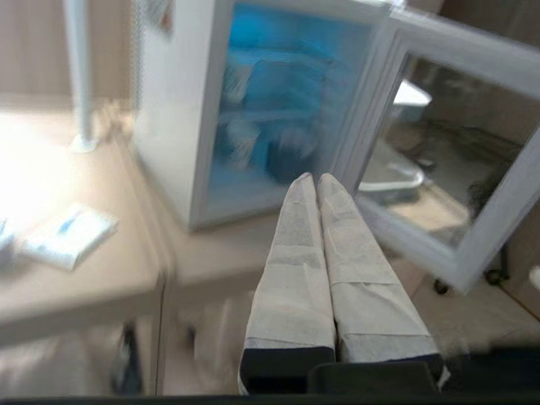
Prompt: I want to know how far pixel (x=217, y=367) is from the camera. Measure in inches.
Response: About 39.6 in.

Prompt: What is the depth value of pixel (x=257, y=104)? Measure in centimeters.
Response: About 88.1 cm.

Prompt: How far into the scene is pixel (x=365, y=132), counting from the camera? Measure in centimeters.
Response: About 77.0 cm.

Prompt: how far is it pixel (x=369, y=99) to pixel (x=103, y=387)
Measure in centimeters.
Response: About 87.1 cm.

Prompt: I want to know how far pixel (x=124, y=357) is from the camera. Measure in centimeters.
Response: About 88.6 cm.

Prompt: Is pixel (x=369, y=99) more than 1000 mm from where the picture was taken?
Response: Nope.

